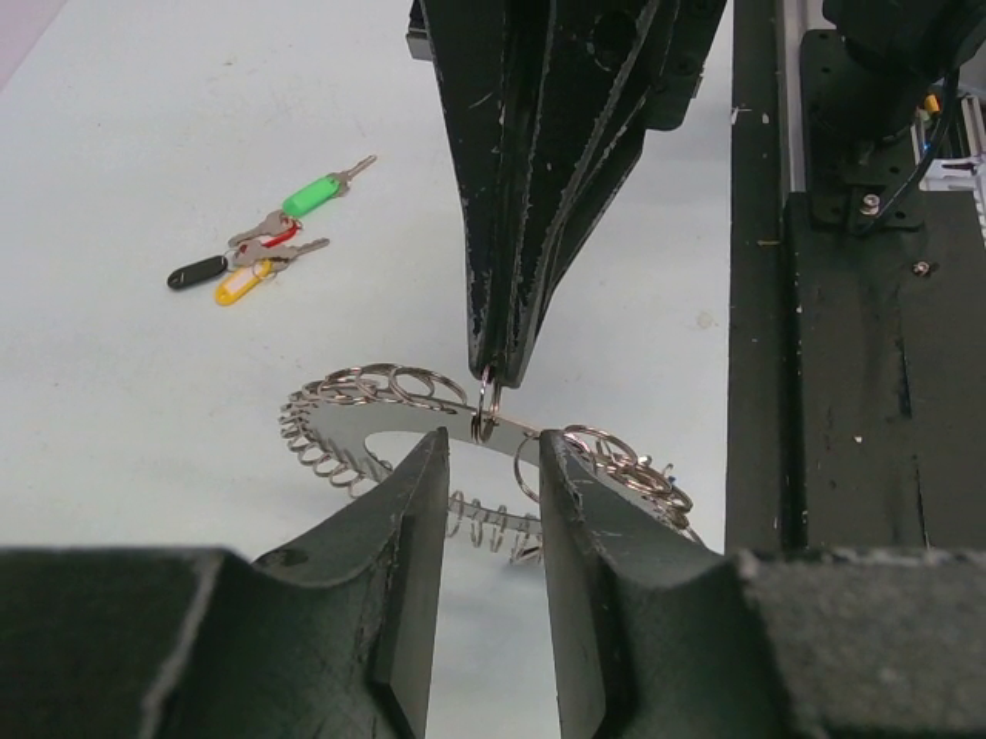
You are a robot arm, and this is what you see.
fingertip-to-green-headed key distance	0.39 m.
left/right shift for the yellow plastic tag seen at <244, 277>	Left: 0.19 m.
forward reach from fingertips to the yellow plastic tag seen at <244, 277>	0.26 m.
